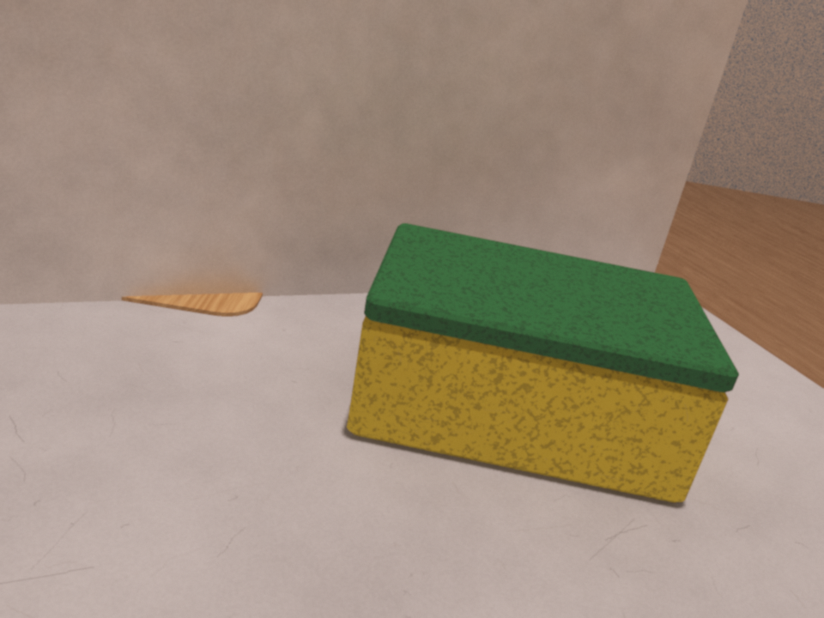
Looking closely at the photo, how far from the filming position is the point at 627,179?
0.286 meters

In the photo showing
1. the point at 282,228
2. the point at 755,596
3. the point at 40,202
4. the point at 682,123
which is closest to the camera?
the point at 755,596

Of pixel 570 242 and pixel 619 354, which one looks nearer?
pixel 619 354

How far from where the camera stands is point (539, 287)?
7.49 inches

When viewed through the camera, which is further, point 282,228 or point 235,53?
point 282,228

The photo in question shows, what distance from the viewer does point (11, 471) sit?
15.6 cm

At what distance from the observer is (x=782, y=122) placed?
12.554 feet

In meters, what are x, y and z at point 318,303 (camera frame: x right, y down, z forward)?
(-0.033, -0.002, 0.251)

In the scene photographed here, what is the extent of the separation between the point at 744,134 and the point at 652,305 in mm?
4160

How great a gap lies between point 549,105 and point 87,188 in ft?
0.512

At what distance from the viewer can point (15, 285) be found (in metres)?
0.215

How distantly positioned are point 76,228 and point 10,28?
0.057 m

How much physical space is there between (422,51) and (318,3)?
0.037m

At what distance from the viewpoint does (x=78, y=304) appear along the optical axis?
0.734ft

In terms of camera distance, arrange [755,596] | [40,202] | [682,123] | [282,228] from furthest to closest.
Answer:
1. [682,123]
2. [282,228]
3. [40,202]
4. [755,596]

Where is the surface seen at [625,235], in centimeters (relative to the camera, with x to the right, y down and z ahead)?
(8.9, -3.1, 30.0)

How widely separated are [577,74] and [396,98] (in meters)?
0.069

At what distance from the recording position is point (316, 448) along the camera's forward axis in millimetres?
180

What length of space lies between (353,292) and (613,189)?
0.112m

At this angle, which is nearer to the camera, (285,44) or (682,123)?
(285,44)

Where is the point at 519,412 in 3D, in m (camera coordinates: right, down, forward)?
(0.026, 0.025, 0.176)

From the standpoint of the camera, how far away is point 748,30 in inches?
142.94

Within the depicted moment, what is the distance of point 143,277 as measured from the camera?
0.752 ft
